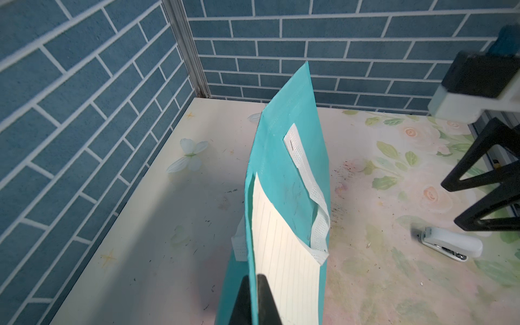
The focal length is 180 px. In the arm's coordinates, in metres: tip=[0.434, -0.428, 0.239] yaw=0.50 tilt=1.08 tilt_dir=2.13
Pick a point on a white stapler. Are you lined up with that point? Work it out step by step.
White stapler: pixel (459, 246)
Going straight down, the gripper lands at: (254, 277)
Error right in the image ~ 0.286 m
Error up in the image ~ 0.058 m
Image right, in the arm's axes = (cos(yaw), sin(yaw)) = (cos(0.50), sin(0.50)) = (0.878, 0.479)
Image up, in the arm's axes = (-sin(yaw), cos(yaw)) = (-0.479, 0.878)
Move = error right * image right + error up * image up = 0.286 * (0.878, 0.479) + 0.058 * (-0.479, 0.878) = (0.223, 0.188) m
Target = tip + move = (0.434, -0.428) + (0.223, 0.188) = (0.657, -0.240) m
Distance to move = sqrt(0.223**2 + 0.188**2) = 0.292 m
Lined up (within 0.02 m)? 0.292 >= 0.02, so no
